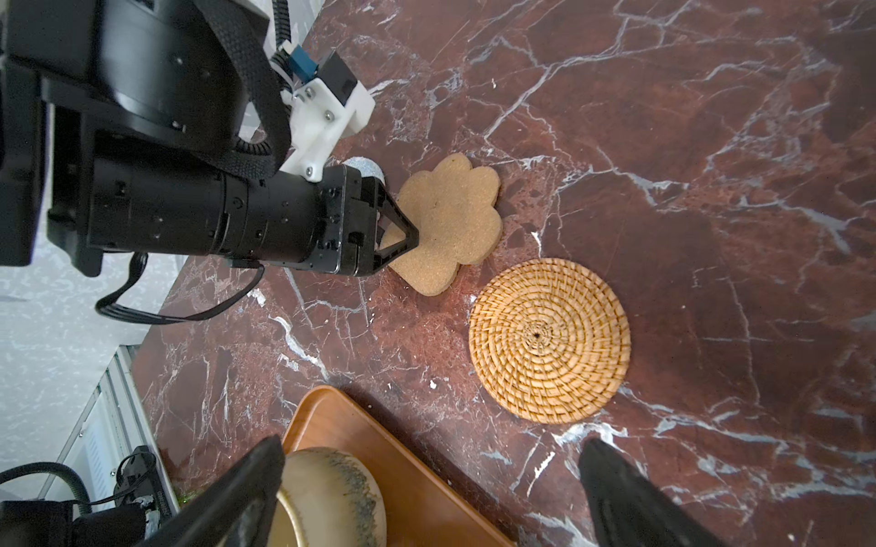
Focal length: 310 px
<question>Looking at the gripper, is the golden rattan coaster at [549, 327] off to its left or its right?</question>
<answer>right</answer>
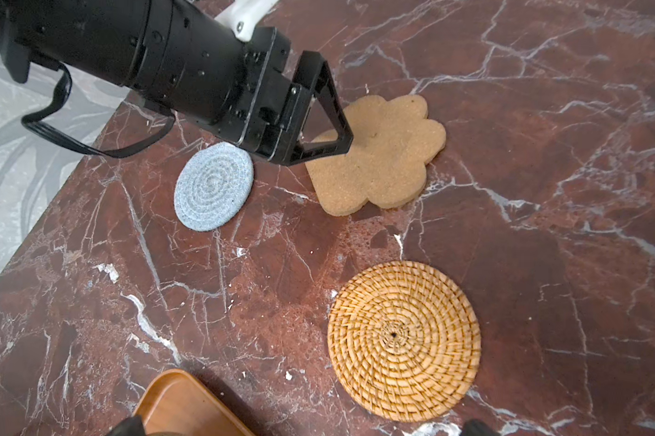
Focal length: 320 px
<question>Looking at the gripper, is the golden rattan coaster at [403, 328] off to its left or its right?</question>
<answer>right</answer>
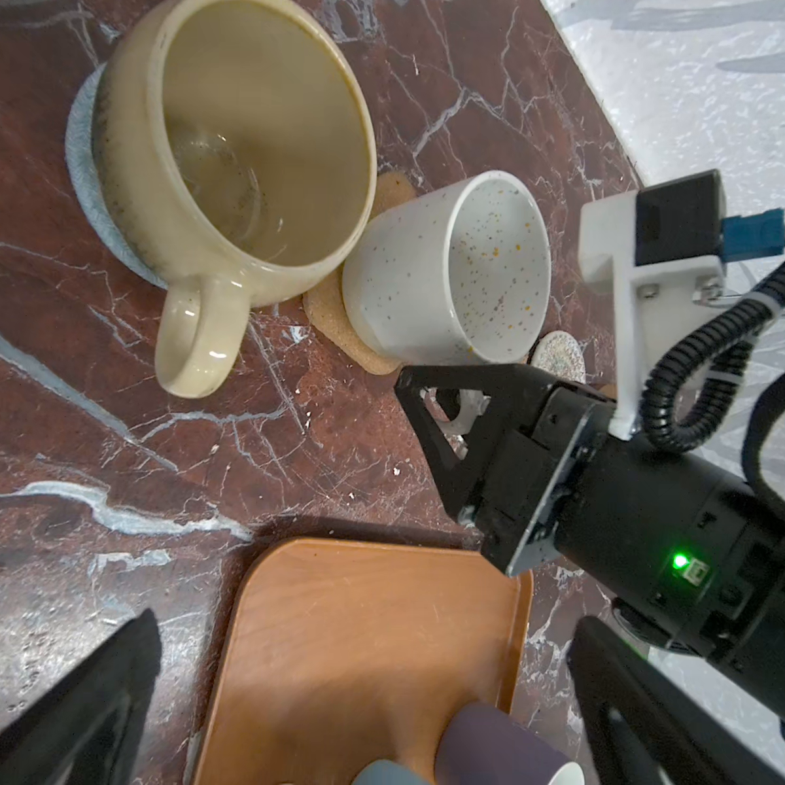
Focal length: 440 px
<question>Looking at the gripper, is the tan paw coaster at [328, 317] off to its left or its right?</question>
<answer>left</answer>
